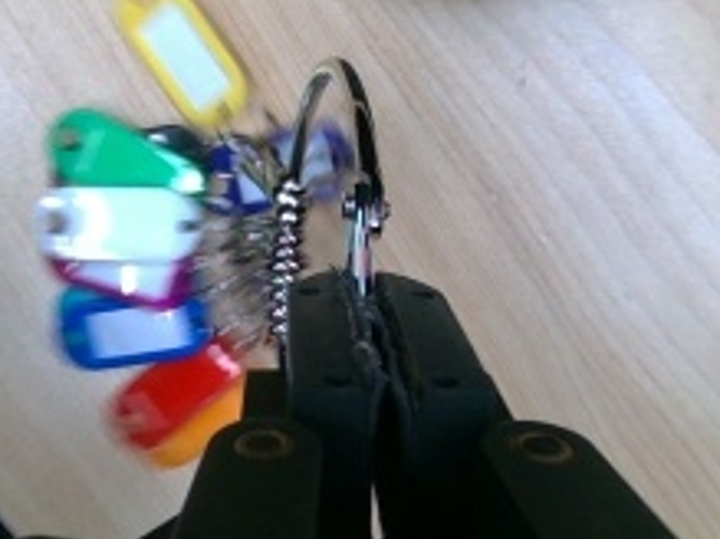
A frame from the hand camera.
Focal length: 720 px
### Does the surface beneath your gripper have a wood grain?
Yes, it does

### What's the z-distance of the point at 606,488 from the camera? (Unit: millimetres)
about 68 mm

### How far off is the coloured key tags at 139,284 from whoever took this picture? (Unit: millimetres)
about 205 mm

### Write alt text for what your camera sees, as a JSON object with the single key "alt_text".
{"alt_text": "A black robot gripper over a metal ring holding a bunch of colourful plastic key tags on a light wood-grain surface."}

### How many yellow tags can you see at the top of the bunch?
Just one

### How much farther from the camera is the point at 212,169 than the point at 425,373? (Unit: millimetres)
about 127 mm

